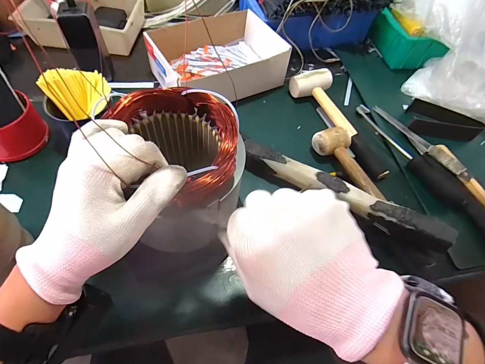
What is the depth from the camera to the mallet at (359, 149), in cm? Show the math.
Opposite edges: (308, 70), (373, 180)
Actual size across the view: about 24.1 cm
Size in the image = sqrt((373 - 308)^2 + (180 - 70)^2) = 128 px
Focal length: about 270 px
Distance = focal length * actual size / size in the image = 270 * 24.1 / 128 = 50.8 cm
